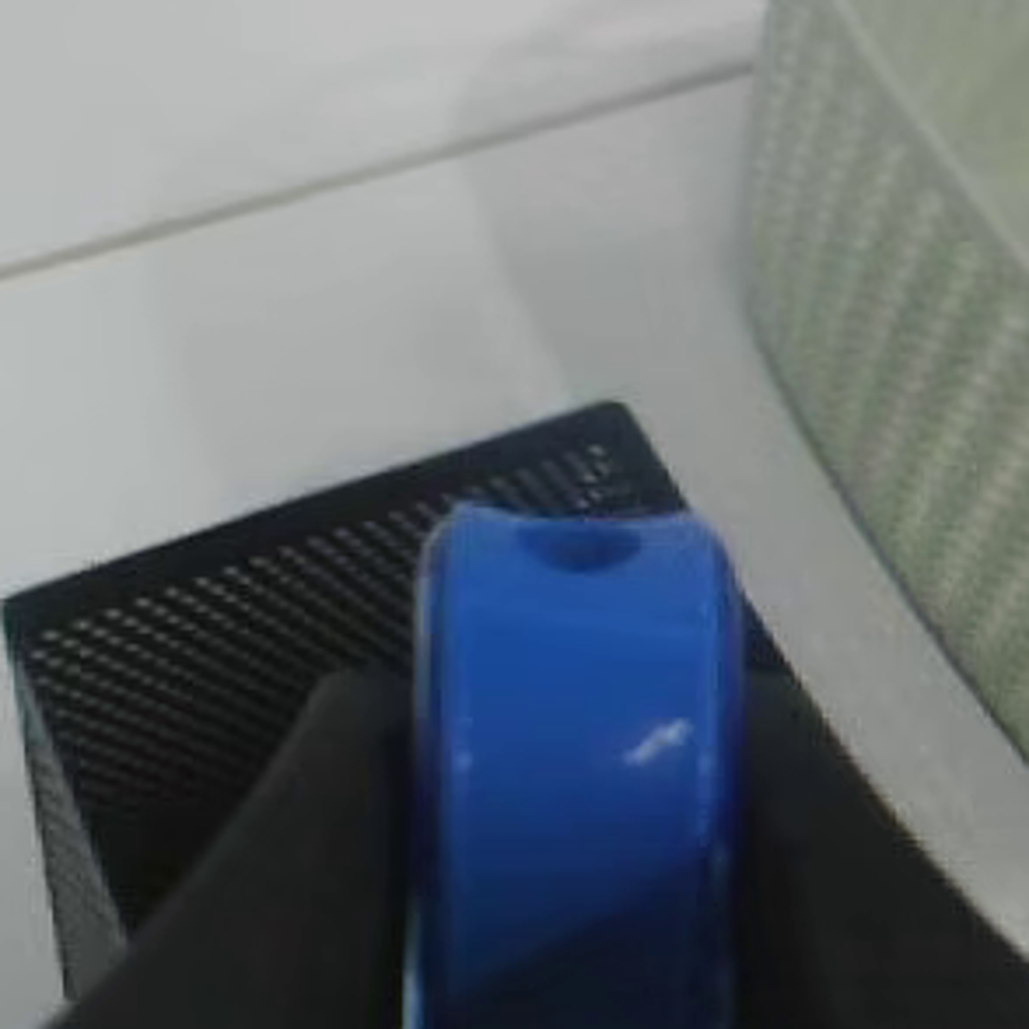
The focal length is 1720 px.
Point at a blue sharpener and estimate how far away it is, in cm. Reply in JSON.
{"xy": [572, 901], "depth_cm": 9.6}
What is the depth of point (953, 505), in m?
0.284
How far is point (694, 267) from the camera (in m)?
0.362
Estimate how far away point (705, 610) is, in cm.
10.1
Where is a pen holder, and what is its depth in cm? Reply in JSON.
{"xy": [232, 659], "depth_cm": 19.7}
